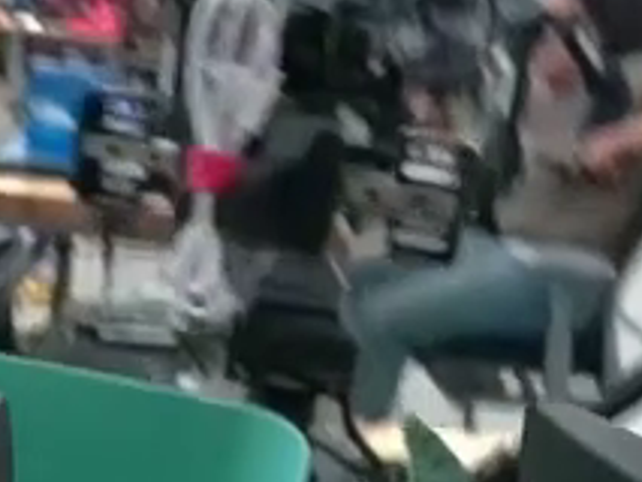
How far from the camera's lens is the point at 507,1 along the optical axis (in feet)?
1.62

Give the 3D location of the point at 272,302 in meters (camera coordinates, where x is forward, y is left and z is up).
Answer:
(0.670, 0.035, -0.043)

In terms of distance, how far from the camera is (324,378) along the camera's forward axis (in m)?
0.69

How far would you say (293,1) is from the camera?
0.43 meters

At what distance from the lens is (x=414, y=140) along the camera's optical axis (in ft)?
1.48

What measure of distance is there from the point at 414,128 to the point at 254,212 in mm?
82

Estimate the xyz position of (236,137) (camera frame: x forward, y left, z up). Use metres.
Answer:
(0.422, 0.038, 0.045)

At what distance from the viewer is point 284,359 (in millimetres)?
682

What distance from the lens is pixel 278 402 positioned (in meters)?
0.70

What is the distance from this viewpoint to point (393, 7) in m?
0.46

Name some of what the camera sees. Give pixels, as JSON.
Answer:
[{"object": "seated person", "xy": [559, 182]}]

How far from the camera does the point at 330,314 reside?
0.68 meters
